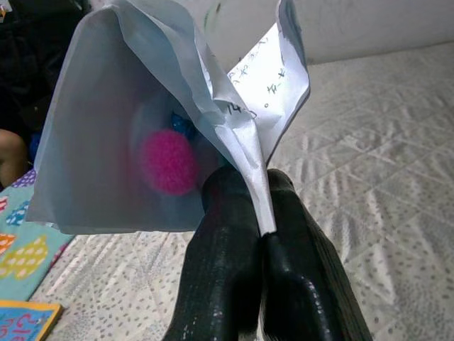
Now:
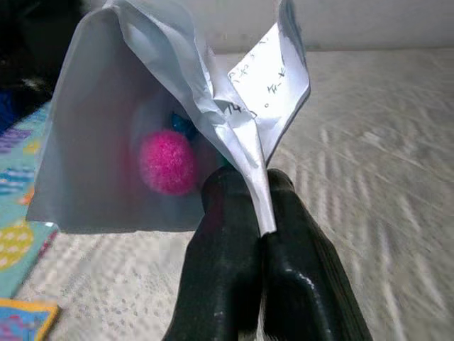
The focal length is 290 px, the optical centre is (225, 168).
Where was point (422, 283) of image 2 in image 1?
[375, 270]
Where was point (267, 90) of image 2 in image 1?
moved
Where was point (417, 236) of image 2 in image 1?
[378, 228]
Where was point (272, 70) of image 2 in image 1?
moved
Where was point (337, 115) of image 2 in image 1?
[320, 122]
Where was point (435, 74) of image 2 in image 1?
[422, 73]
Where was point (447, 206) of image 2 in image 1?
[413, 198]
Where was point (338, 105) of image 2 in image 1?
[322, 113]
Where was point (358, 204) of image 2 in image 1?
[327, 202]
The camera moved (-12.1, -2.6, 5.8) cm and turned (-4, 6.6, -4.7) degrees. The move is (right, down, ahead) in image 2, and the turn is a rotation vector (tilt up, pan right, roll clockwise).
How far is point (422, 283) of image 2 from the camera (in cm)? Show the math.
Same point in image 1: (375, 270)
Lens distortion: small
Corrected for the turn = (375, 270) rotated by (4, -6.6, 4.7) degrees = (325, 253)
Shift in x = 325 − 422 = -97 px
Pixels from centre = 325 − 225 = 100 px
Depth = (focal length × move right − pixels from centre × move ahead) / shift = (290 × (-12.1) − 100 × 5.8) / (-97) = (-3509 − 580) / (-97) = -4089 / (-97) = 42.2 cm
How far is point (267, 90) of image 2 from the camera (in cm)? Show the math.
Same point in image 1: it moved, so can't triangulate
Depth by eye ≈ 11.3 cm
